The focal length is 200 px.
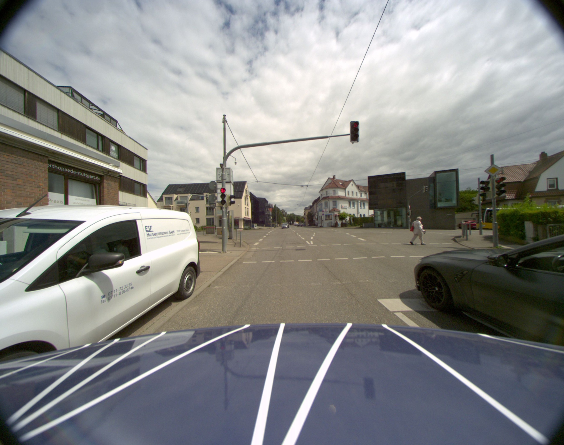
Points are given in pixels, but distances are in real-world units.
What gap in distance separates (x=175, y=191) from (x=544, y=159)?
70.9m

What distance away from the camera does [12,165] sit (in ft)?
18.5

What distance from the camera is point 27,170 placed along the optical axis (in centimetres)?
598

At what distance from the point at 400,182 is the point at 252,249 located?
109ft

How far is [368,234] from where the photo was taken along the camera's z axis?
2018cm

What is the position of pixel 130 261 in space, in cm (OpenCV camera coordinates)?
(-202, 49, 262)

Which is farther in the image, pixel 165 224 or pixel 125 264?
pixel 165 224

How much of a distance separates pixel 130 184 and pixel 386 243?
82.7ft

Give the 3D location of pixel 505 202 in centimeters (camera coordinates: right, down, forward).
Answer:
(3492, -352, 3113)

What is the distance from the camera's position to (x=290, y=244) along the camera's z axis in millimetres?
13862

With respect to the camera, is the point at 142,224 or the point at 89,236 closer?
the point at 89,236

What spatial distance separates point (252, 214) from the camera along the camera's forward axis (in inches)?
2589

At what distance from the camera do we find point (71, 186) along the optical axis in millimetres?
7605

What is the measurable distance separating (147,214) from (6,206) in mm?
20129

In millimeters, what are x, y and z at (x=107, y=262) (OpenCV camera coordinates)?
(-2152, 461, 2426)

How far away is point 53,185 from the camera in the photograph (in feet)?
23.2

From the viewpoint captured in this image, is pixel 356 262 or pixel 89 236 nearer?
pixel 89 236

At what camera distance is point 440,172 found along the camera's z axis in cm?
3246

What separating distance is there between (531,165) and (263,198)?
191ft

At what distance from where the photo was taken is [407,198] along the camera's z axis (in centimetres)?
3451

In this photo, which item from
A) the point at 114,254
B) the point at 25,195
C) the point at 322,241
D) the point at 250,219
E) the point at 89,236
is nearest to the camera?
the point at 89,236

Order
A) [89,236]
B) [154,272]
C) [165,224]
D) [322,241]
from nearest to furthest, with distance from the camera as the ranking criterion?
1. [89,236]
2. [154,272]
3. [165,224]
4. [322,241]

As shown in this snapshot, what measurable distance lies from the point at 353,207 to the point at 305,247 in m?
46.3
